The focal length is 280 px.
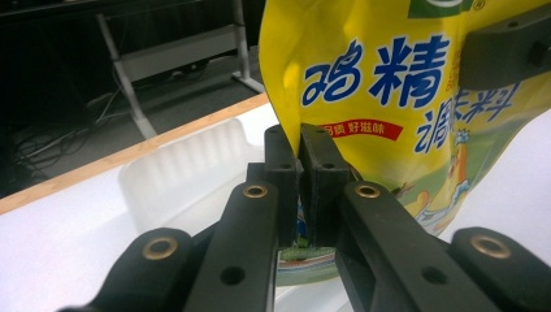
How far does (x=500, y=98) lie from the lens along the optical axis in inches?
4.19

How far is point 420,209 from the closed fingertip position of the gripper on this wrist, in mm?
72

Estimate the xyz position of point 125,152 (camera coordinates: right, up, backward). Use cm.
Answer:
(-22.6, 0.5, -42.2)

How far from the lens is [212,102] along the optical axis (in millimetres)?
1809

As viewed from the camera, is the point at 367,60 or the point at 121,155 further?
the point at 121,155

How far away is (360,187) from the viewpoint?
7.7cm

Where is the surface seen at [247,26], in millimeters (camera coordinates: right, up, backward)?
(-197, 908, -1970)

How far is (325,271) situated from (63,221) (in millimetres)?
312

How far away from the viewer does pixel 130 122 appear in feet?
5.48

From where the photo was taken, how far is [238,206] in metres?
0.07

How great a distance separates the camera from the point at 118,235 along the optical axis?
0.29 metres

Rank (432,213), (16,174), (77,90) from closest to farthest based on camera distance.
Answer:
1. (432,213)
2. (16,174)
3. (77,90)

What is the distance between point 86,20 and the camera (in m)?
1.34

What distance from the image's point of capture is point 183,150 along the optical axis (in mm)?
269

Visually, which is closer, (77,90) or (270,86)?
(270,86)

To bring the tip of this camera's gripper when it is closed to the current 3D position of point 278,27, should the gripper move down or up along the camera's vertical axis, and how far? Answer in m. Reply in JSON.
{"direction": "up", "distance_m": 0.030}

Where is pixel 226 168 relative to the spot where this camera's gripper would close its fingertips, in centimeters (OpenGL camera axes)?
(-5.8, -1.8, -20.2)

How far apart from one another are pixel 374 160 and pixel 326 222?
3.8 cm

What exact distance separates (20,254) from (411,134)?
369 millimetres

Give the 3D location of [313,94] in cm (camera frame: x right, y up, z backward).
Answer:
(1.3, 2.1, -9.6)

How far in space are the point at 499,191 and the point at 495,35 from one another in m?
0.31

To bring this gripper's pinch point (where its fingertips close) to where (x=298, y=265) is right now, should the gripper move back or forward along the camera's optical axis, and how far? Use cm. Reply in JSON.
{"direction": "forward", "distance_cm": 2.3}

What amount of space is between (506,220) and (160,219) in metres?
0.35

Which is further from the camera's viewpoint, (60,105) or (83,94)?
(83,94)

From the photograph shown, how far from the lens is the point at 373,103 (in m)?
0.10

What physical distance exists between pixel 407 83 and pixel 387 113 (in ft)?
0.04

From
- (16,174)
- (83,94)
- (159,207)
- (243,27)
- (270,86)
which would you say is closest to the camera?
(270,86)
